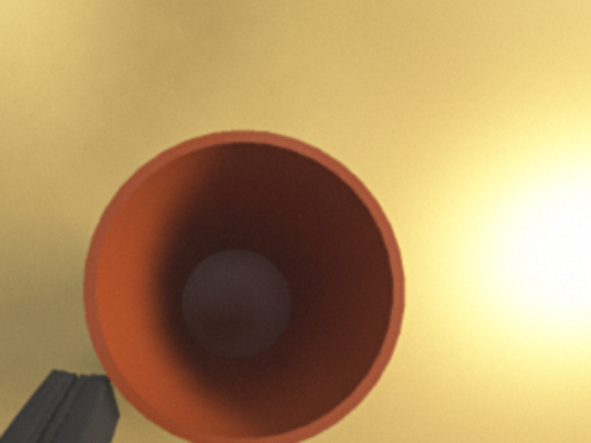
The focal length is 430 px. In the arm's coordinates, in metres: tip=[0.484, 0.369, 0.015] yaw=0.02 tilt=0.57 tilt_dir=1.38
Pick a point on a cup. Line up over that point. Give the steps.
Cup: at (244, 290)
Spot straight below the gripper: (146, 363)
Gap right in the image ≈ 0.039 m
Gap up in the image ≈ 0.031 m
Image right, in the arm's axes = (cos(yaw), sin(yaw)) = (cos(0.02), sin(0.02)) = (1.000, 0.020)
Image up, in the arm's axes = (-sin(yaw), cos(yaw)) = (-0.020, 1.000)
Move = gap right × image right + gap up × image up = 0.039 × (1.000, 0.020) + 0.031 × (-0.020, 1.000) = (0.038, 0.032) m
Goal = tip + move = (0.484, 0.369) + (0.038, 0.032) = (0.522, 0.401) m
Length of the move = √(0.038² + 0.032²) = 0.050 m
Already lined up (within 0.02 m)? 0.050 ≥ 0.02, so no
